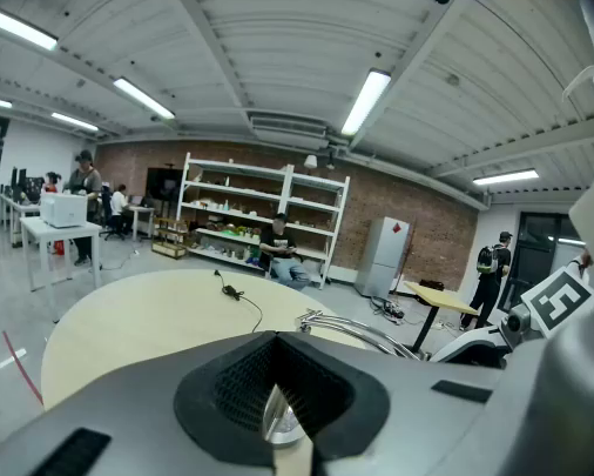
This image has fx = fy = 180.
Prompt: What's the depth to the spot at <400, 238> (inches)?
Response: 119.7in

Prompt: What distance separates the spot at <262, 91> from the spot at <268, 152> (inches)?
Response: 52.6in

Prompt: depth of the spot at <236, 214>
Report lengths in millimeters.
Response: 2969mm

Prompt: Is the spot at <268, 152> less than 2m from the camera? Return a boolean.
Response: False

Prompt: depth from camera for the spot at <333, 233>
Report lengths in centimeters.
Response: 292.3cm

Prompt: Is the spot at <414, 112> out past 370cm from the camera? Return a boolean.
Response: False

